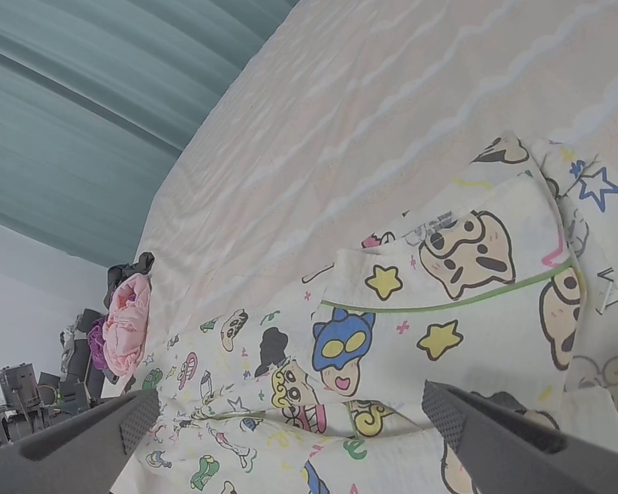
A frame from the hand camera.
nearer to lens (the spot at (42, 375) / the spot at (115, 430)):
the spot at (115, 430)
nearer to lens (the spot at (154, 7) / the spot at (308, 78)):
the spot at (308, 78)
nearer to lens (the spot at (218, 318) / the spot at (319, 68)):
the spot at (218, 318)
the spot at (194, 402) z-depth:
29 centimeters
distance between the spot at (115, 430) and the spot at (319, 68):
51 centimeters
